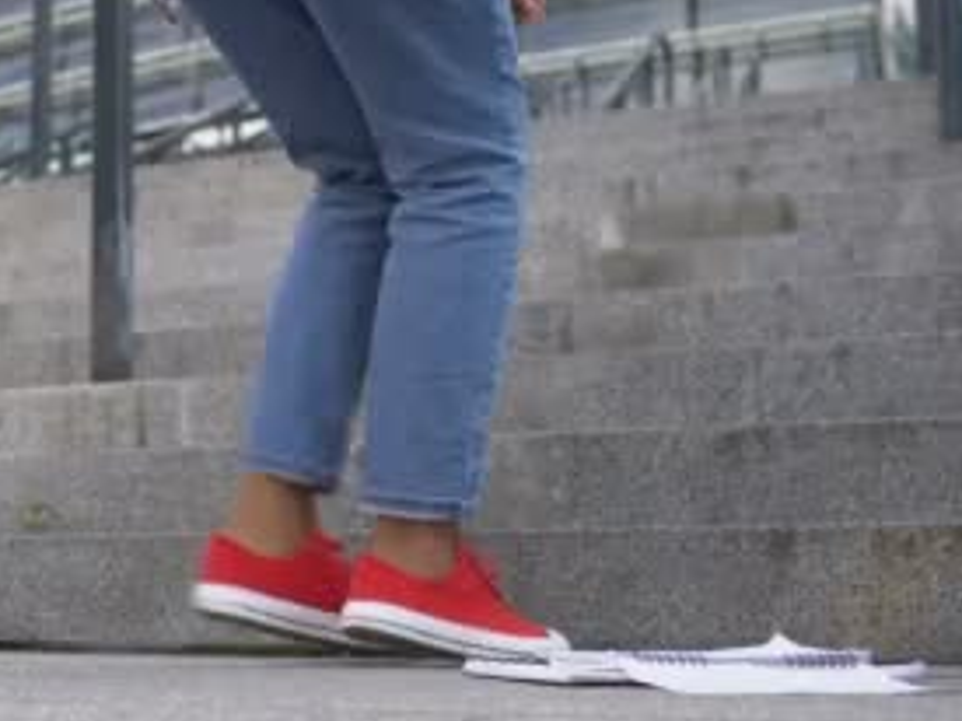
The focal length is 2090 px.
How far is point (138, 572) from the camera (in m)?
2.69
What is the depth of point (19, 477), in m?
3.02
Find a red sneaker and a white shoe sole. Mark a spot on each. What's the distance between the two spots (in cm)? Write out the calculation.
Red sneaker: pixel (446, 614), depth ≈ 223.7 cm
White shoe sole: pixel (442, 635), depth ≈ 223.6 cm
Offset in the image plane ≈ 2.3 cm
Depth offset = 223.7 - 223.6 = 0.1 cm
Straight-line distance = √(offset in the image plane² + depth offset²) = √(2.3² + 0.1²) = 2.3 cm
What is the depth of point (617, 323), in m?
3.36
